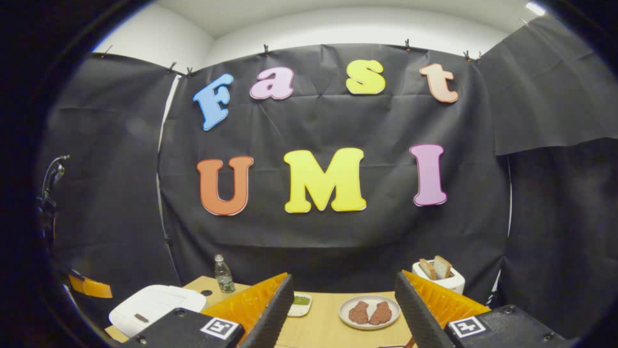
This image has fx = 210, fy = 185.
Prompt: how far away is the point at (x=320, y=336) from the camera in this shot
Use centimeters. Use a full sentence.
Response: From the viewpoint of this photo, the point at (x=320, y=336) is 40.0 cm away.

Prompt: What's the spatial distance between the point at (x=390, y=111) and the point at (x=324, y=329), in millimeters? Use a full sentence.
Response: In the real scene, the point at (x=390, y=111) and the point at (x=324, y=329) are separated by 1024 mm, point to point.

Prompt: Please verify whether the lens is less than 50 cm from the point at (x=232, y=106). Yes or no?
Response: no

